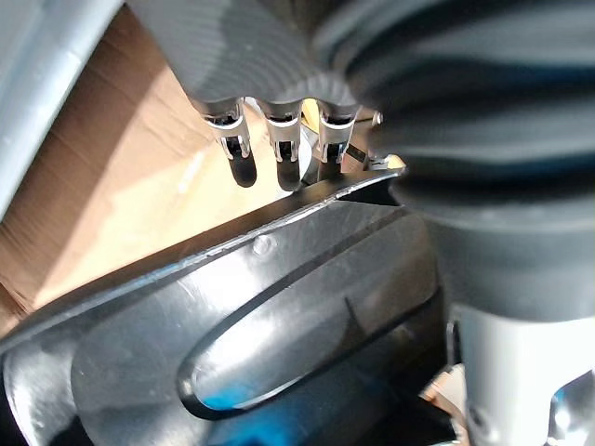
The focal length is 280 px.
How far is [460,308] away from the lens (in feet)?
0.219

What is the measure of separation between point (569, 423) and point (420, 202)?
0.083 metres

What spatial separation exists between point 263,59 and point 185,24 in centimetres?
1.9

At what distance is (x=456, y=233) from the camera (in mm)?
57

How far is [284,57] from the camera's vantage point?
0.232 feet

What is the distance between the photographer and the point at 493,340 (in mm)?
62

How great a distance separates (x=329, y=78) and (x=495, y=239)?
0.188ft

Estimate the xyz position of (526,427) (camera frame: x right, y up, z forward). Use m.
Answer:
(0.054, -0.048, 0.068)

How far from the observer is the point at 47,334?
0.111m

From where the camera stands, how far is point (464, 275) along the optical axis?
60mm

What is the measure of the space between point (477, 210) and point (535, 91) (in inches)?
0.80

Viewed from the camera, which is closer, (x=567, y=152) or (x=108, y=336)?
(x=567, y=152)

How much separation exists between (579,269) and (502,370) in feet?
0.097

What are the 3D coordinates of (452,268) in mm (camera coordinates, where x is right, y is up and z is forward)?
(33, -8, 63)

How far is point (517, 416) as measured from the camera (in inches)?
2.63

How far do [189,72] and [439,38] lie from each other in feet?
0.210

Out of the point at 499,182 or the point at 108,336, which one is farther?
the point at 108,336

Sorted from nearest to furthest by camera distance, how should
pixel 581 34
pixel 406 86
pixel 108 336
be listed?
1. pixel 581 34
2. pixel 406 86
3. pixel 108 336

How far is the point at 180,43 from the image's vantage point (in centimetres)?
6.8

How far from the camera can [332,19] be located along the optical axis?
56 millimetres

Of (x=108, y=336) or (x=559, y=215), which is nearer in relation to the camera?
(x=559, y=215)

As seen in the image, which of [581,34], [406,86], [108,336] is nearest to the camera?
[581,34]

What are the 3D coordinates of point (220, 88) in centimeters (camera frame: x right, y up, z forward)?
(-2.6, 4.3, 8.6)
